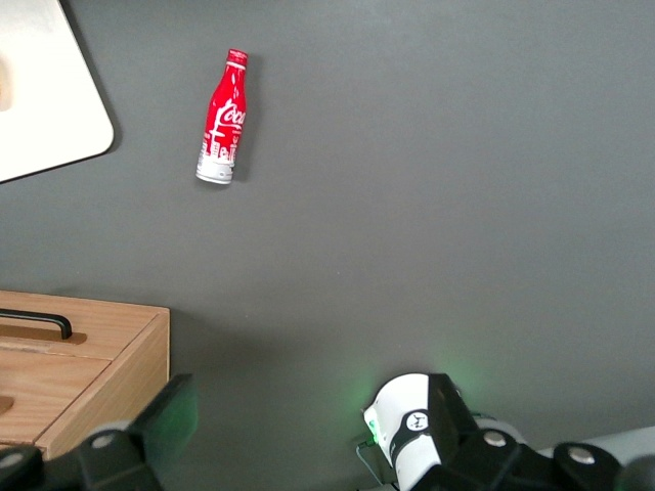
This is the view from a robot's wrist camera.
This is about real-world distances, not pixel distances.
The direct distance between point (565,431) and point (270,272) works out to 66.8 centimeters.
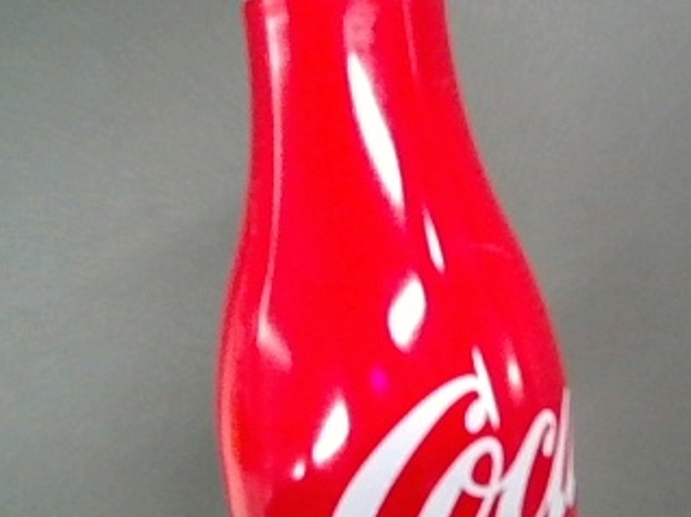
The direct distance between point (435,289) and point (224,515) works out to 20.4 centimeters.
